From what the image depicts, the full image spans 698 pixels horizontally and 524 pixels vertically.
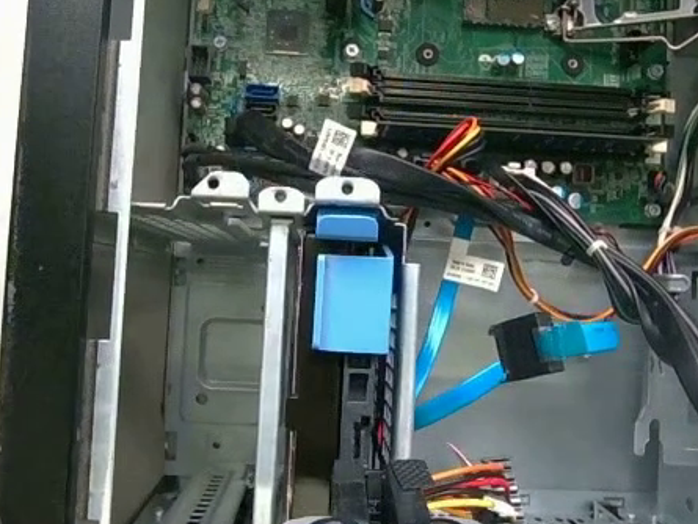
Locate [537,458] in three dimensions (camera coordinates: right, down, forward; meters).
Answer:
(0.098, 0.102, 0.327)

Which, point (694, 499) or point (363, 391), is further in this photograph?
point (694, 499)

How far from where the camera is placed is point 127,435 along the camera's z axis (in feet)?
0.782

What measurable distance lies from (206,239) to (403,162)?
9.9 cm

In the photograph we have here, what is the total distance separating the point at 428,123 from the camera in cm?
30.5

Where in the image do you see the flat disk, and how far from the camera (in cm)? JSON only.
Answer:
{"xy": [355, 305], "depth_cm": 16.8}

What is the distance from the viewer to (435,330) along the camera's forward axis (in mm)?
268

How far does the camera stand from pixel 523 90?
1.013 ft

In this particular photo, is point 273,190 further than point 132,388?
No

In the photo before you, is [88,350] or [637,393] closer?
[88,350]

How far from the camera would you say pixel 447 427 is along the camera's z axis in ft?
1.069

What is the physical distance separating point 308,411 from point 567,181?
20.3 cm

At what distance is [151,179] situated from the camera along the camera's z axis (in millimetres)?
241

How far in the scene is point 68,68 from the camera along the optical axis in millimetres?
149

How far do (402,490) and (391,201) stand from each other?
0.130 m

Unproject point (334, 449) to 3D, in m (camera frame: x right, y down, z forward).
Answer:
(-0.004, 0.051, 0.171)

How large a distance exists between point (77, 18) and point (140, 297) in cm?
13.4

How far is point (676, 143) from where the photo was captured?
0.324 metres
